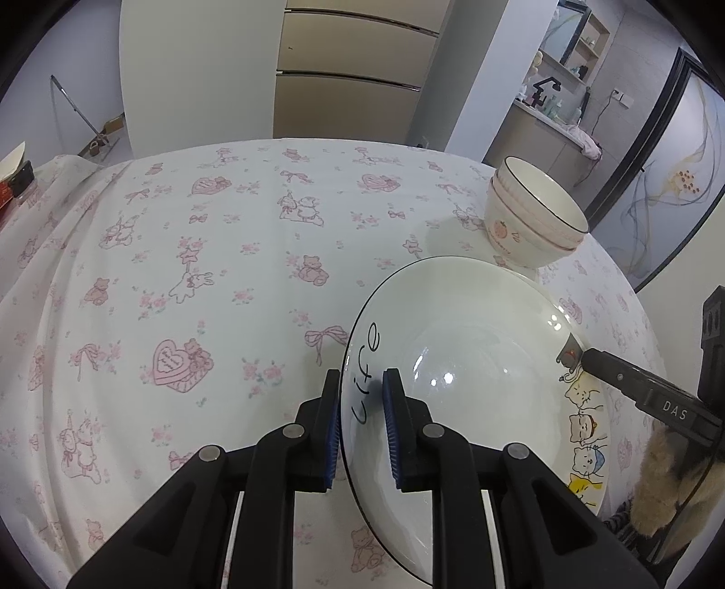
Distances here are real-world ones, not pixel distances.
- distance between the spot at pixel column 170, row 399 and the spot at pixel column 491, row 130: 145.5 centimetres.
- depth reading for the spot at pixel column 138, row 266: 17.9 centimetres.
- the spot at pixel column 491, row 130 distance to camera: 102.4 centimetres.
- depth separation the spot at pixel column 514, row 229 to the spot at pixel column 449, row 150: 89.5 centimetres.
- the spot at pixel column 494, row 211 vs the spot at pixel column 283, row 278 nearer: The spot at pixel column 283, row 278.
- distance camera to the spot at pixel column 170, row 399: 13.5 centimetres.
